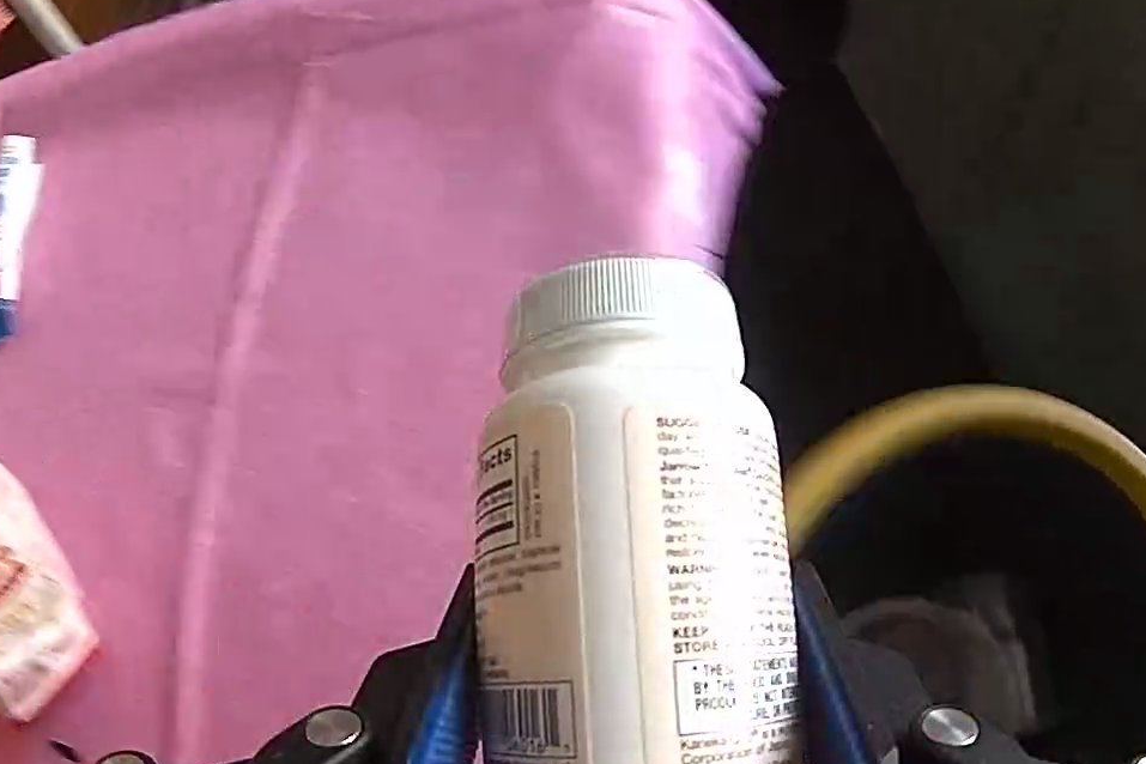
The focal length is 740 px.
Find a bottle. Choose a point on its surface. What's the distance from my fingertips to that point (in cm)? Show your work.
Where the fingertips would meet: at (635, 614), depth: about 12.9 cm
Bottle: at (632, 537), depth: about 8.9 cm
Ahead = object depth - fingertip depth = 8.9 - 12.9 = -4.0 cm
Right of the fingertips: about -0.1 cm
Down from the fingertips: about -2.1 cm
Distance = sqrt(ahead^2 + right^2 + down^2) = sqrt((-4.0)^2 + (-0.1)^2 + (-2.1)^2) = 4.5 cm
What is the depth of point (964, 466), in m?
0.29
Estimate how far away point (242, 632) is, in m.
0.21
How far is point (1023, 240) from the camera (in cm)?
72.9
